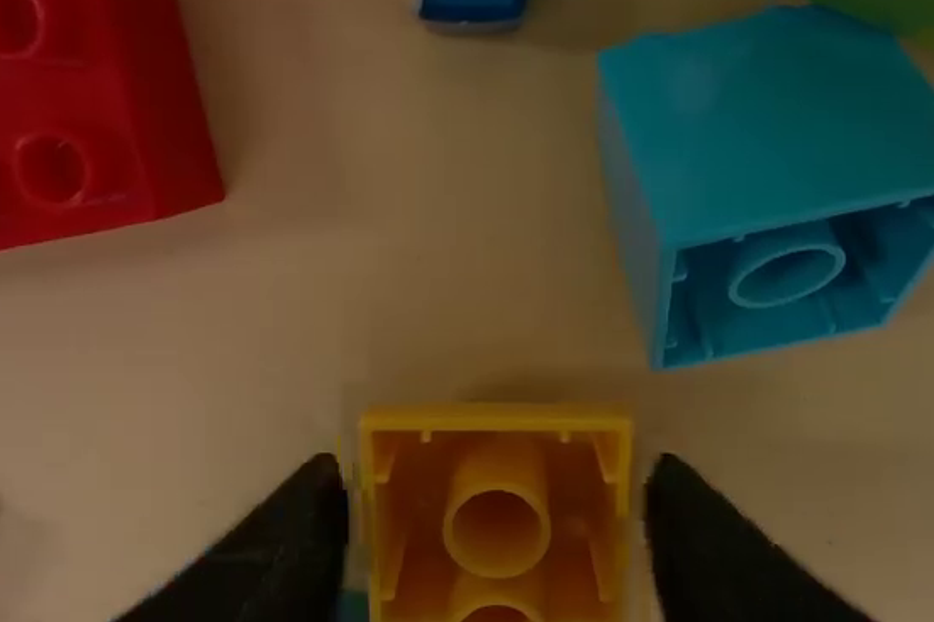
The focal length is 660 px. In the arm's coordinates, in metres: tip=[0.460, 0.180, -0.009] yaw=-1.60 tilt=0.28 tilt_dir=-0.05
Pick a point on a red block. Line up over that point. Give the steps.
Red block: at (95, 94)
Going straight down, the gripper lands at: (494, 492)
Error right in the image ≈ -0.047 m
Error up in the image ≈ 0.056 m
Image right, in the arm's axes = (cos(yaw), sin(yaw)) = (cos(-1.60), sin(-1.60)) = (-0.029, -1.000)
Image up, in the arm's axes = (-sin(yaw), cos(yaw)) = (1.000, -0.029)
Move = error right * image right + error up * image up = -0.047 * (-0.029, -1.000) + 0.056 * (1.000, -0.029) = (0.057, 0.045) m
Target = tip + move = (0.460, 0.180) + (0.057, 0.045) = (0.517, 0.225) m
Distance to move = sqrt(0.057^2 + 0.045^2) = 0.073 m
Already lined up (within 0.02 m)? 0.073 >= 0.02, so no
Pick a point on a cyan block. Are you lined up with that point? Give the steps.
Cyan block: at (790, 119)
Going straight down, the gripper lands at: (494, 492)
Error right in the image ≈ 0.031 m
Error up in the image ≈ 0.052 m
Image right, in the arm's axes = (cos(yaw), sin(yaw)) = (cos(-1.60), sin(-1.60)) = (-0.029, -1.000)
Image up, in the arm's axes = (-sin(yaw), cos(yaw)) = (1.000, -0.029)
Move = error right * image right + error up * image up = 0.031 * (-0.029, -1.000) + 0.052 * (1.000, -0.029) = (0.051, -0.033) m
Target = tip + move = (0.460, 0.180) + (0.051, -0.033) = (0.511, 0.147) m
Distance to move = sqrt(0.051^2 + (-0.033)^2) = 0.061 m
Lined up (within 0.02 m)? 0.061 >= 0.02, so no
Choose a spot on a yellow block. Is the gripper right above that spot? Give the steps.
Yellow block: at (497, 421)
Going straight down, the gripper lands at: (494, 492)
Error right in the image ≈ 0.000 m
Error up in the image ≈ 0.016 m
Image right, in the arm's axes = (cos(yaw), sin(yaw)) = (cos(-1.60), sin(-1.60)) = (-0.029, -1.000)
Image up, in the arm's axes = (-sin(yaw), cos(yaw)) = (1.000, -0.029)
Move = error right * image right + error up * image up = 0.000 * (-0.029, -1.000) + 0.016 * (1.000, -0.029) = (0.016, 0.000) m
Target = tip + move = (0.460, 0.180) + (0.016, 0.000) = (0.476, 0.180) m
Distance to move = sqrt(0.016^2 + 0.000^2) = 0.016 m
Lined up (within 0.02 m)? 0.016 < 0.02, so yes
